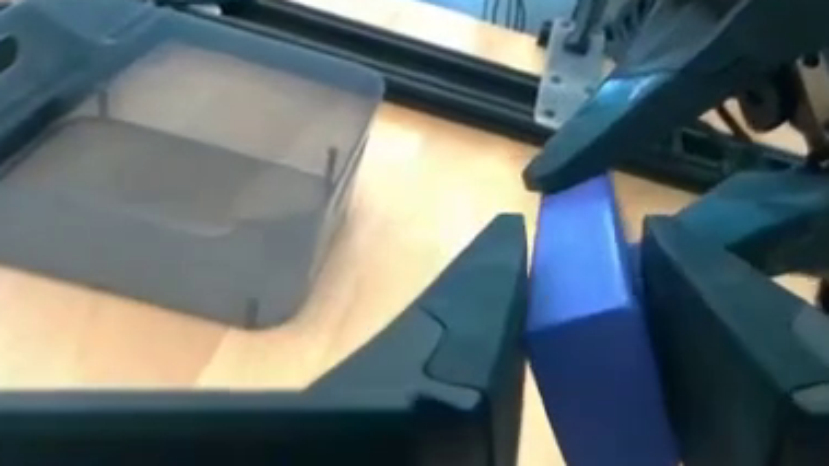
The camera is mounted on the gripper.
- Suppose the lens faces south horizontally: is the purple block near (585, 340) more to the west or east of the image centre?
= west
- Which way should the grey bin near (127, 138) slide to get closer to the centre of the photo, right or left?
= right
